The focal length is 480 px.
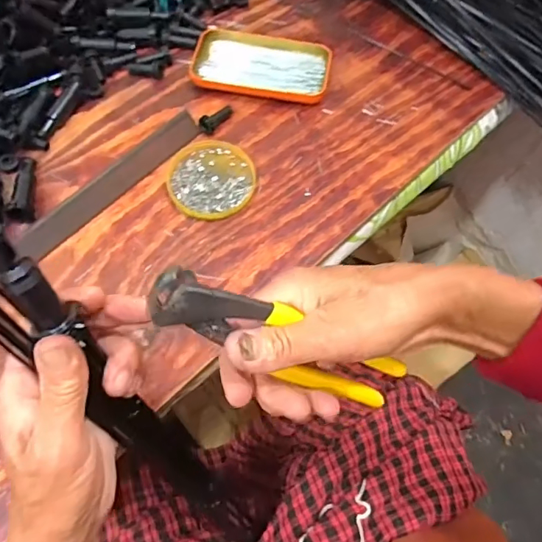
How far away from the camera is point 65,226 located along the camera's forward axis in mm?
444

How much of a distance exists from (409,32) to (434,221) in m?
0.70

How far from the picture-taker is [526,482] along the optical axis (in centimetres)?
106.7

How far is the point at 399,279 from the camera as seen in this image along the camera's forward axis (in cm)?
25.3

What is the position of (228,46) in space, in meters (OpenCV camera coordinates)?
(-0.047, -0.248, 0.530)

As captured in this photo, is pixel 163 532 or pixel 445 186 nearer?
pixel 163 532

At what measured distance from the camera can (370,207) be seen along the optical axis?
0.47m

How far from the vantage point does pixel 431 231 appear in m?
1.22

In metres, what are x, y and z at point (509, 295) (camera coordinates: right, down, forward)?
(0.126, 0.013, 0.254)

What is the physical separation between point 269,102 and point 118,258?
23.2cm

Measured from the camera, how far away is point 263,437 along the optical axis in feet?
2.07

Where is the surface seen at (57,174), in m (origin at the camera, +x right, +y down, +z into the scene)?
(-0.205, -0.093, 0.464)

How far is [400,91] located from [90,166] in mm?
340

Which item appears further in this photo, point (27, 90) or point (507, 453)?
point (507, 453)

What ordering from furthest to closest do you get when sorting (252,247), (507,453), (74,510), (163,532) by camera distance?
(507,453) > (163,532) > (252,247) > (74,510)

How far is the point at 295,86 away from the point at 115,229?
0.803 ft

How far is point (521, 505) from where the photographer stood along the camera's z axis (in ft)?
3.44

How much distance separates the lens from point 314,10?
0.59 m

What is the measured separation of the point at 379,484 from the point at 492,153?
786 mm

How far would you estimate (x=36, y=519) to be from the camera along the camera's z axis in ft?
0.79

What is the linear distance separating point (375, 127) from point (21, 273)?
396mm

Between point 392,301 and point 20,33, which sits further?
point 20,33

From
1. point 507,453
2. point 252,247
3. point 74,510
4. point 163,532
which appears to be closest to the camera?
point 74,510
